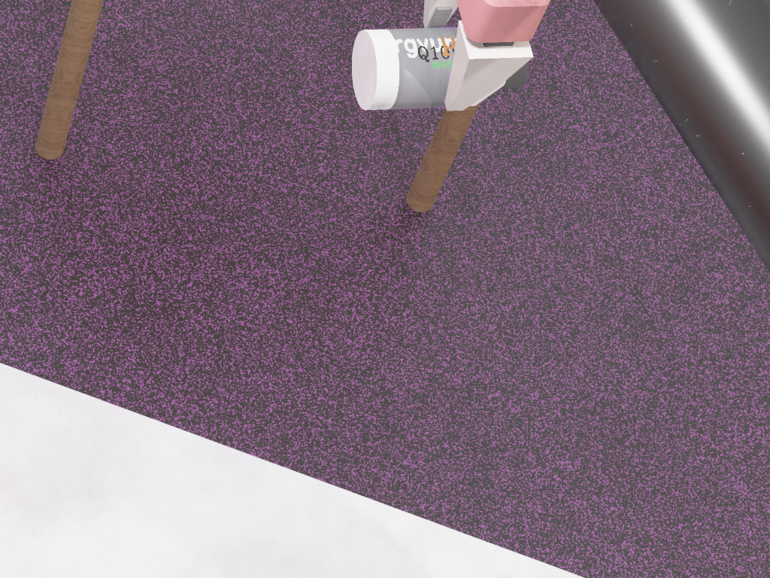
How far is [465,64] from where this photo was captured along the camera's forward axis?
1.789 meters

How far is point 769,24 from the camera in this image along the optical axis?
1.544 m

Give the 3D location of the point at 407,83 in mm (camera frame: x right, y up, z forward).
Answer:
(14, 131, 1848)

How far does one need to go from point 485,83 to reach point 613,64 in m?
1.318

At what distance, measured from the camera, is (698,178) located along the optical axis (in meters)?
3.058

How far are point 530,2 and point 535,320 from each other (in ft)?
3.859

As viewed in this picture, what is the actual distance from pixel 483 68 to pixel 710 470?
1143 mm

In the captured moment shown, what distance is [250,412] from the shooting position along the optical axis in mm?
2763

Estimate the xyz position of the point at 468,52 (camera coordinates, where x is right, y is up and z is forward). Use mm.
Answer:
(51, 145, 1776)

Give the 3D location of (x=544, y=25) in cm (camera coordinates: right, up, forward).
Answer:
(17.2, 28.4, 312.0)

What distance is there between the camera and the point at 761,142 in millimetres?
1508

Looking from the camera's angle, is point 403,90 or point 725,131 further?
point 403,90

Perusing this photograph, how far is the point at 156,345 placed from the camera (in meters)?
2.778

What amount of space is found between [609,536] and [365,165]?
466mm

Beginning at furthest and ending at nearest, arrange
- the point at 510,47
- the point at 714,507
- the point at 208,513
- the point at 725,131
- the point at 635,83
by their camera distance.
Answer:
the point at 635,83 > the point at 714,507 > the point at 208,513 > the point at 510,47 > the point at 725,131

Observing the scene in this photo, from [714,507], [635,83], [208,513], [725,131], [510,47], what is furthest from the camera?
[635,83]

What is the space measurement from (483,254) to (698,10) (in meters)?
1.392

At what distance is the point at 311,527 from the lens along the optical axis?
1.992 m

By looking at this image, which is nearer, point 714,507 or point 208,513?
point 208,513

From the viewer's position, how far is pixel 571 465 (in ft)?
9.256

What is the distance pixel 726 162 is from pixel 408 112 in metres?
1.499

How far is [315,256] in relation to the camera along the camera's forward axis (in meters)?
2.881

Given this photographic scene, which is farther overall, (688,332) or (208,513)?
(688,332)
